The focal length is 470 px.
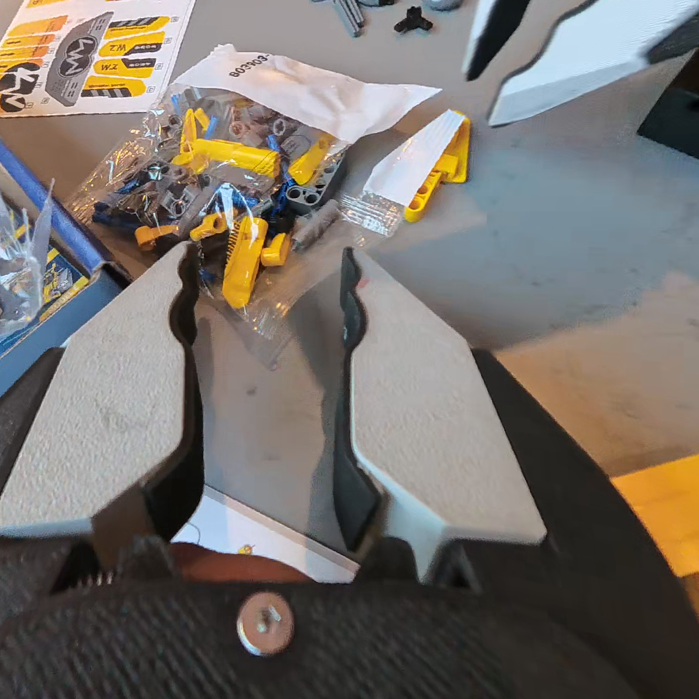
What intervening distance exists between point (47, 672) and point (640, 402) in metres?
0.17

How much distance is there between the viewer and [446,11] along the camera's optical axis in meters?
0.23

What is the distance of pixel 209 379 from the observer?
17.4 centimetres

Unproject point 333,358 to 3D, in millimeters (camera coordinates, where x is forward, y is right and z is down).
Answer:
(176, -8, 2)

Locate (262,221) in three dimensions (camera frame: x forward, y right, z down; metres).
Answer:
(0.180, -0.036, -0.052)

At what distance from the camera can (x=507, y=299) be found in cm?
18.2

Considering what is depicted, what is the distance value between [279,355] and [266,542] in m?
0.06

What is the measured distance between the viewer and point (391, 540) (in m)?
0.07

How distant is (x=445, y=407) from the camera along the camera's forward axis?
86mm

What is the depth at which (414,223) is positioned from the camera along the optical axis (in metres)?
0.19

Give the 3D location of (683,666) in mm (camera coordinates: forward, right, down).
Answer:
(61, 34, 32)

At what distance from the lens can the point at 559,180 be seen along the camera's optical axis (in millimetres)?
198

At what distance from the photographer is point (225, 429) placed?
0.17m

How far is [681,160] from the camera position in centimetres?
19.9
